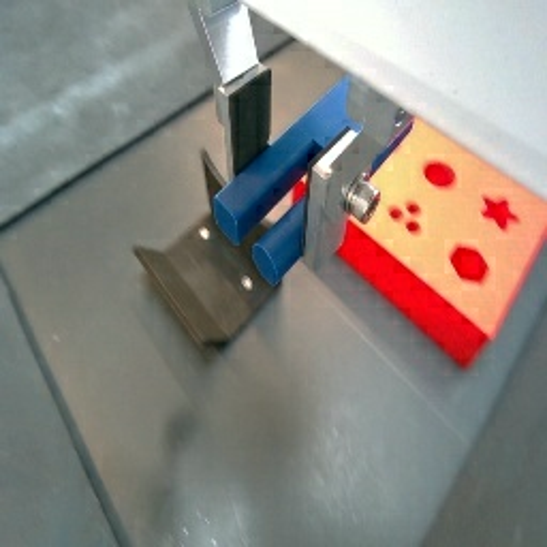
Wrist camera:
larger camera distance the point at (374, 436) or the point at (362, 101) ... The point at (374, 436).
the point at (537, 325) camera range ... 33.3 centimetres.
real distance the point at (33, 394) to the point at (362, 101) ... 33.2 centimetres.
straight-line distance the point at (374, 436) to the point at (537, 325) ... 19.5 centimetres.
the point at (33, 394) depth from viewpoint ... 29.7 centimetres.
